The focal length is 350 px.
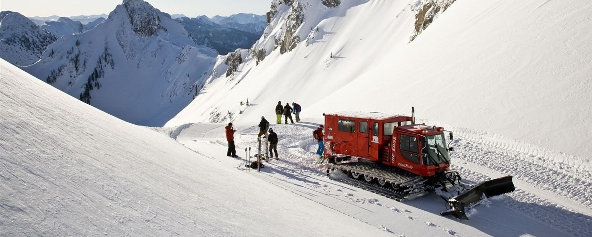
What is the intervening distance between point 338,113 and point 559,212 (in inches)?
299

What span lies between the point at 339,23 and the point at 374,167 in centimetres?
6179

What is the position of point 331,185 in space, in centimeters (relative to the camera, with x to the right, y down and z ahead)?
(122, 229, 1180)

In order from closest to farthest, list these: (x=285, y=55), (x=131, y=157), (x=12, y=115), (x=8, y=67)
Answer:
1. (x=12, y=115)
2. (x=131, y=157)
3. (x=8, y=67)
4. (x=285, y=55)

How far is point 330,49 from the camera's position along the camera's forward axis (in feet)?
204

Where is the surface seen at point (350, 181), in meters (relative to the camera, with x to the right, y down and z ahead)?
(1.91, 2.23, 12.19)

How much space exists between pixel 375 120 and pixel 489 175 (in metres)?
4.88

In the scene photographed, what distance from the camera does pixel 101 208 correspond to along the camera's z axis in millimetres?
3973

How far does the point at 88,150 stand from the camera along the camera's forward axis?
541 cm

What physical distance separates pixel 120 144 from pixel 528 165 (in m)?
13.9

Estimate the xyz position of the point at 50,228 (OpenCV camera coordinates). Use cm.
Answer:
(-231, 103, 324)

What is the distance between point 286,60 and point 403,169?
5818 centimetres

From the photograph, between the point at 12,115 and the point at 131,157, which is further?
the point at 131,157

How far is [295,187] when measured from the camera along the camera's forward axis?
432 inches

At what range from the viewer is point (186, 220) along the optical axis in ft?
15.0

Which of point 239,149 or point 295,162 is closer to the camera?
point 295,162

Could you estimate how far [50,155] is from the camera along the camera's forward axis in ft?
14.9

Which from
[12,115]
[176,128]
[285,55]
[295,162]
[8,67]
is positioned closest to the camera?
[12,115]

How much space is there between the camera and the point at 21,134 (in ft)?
14.8

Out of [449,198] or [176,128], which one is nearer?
[449,198]

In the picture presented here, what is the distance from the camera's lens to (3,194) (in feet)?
10.8

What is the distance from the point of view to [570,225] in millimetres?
9328

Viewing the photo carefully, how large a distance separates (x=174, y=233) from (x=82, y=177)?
4.78 ft
